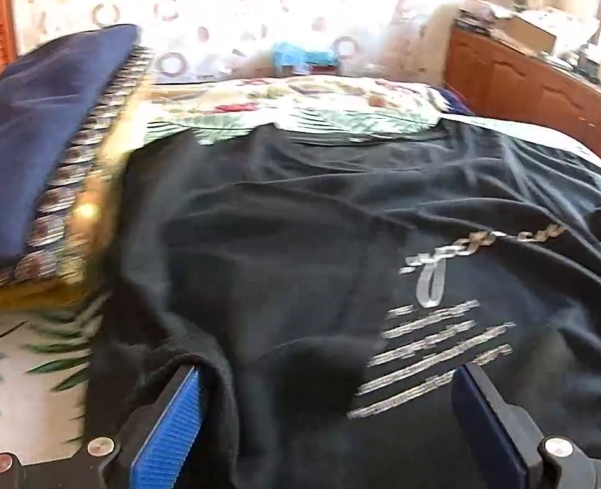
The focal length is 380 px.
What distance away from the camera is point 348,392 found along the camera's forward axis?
147 mm

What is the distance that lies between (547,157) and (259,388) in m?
0.360

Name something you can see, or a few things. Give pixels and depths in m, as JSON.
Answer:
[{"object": "black T-shirt", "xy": [276, 241], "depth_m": 0.210}]

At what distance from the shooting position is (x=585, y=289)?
187 mm

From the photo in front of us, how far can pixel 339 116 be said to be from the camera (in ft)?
1.234

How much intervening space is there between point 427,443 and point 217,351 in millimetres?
94

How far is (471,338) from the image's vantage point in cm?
17.1

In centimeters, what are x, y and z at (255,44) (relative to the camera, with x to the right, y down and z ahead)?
(-23.7, -100.6, 174.4)

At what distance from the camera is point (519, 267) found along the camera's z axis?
8.24 inches

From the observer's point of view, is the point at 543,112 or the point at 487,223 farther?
the point at 543,112

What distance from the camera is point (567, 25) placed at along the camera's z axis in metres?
1.311

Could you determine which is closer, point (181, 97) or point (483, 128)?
point (483, 128)

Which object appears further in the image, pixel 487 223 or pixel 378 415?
pixel 487 223

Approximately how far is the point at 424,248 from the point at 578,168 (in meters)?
0.252

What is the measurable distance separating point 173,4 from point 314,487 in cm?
197.2

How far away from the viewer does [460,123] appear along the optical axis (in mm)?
366

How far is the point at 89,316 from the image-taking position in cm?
17.5

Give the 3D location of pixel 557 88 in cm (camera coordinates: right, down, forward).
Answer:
(104.7, -68.2, 124.8)
